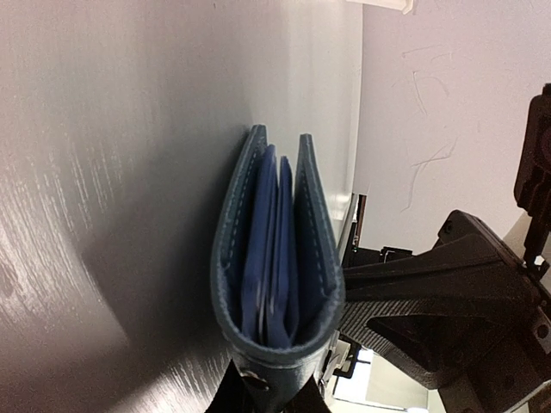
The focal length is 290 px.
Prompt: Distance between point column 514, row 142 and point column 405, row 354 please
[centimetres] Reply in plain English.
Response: The straight-line distance between point column 514, row 142 and point column 405, row 354 is 65.3 centimetres.

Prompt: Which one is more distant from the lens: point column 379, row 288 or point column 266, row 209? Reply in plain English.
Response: Of the pair point column 379, row 288 and point column 266, row 209, the one farther out is point column 379, row 288.

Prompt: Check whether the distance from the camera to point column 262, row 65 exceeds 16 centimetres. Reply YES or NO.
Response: NO

